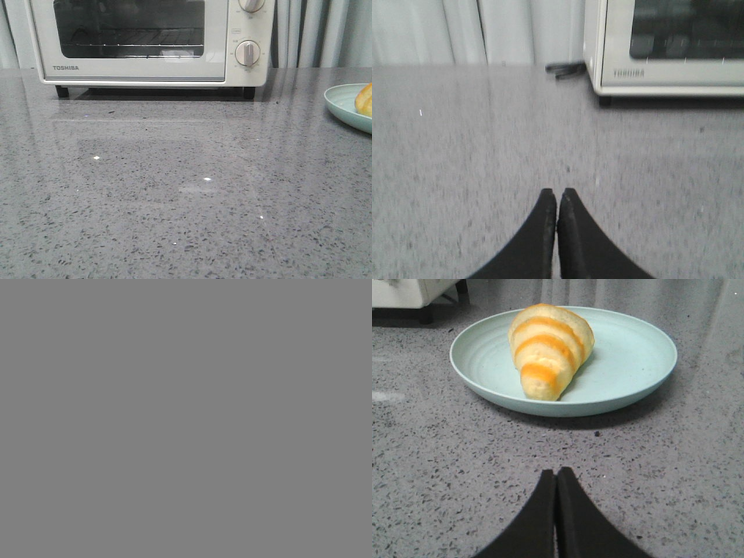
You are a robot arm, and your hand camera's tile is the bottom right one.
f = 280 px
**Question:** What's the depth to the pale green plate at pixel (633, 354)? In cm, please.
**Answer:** approx. 29.4 centimeters

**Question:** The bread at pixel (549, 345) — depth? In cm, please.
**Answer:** approx. 23.1 centimeters

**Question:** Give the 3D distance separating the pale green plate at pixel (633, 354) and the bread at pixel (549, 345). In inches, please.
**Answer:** approx. 4.1 inches

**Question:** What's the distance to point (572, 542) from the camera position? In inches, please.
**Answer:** approx. 2.6 inches

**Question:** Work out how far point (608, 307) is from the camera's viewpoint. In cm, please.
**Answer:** approx. 43.5 centimeters

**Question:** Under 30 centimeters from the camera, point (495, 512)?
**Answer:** yes

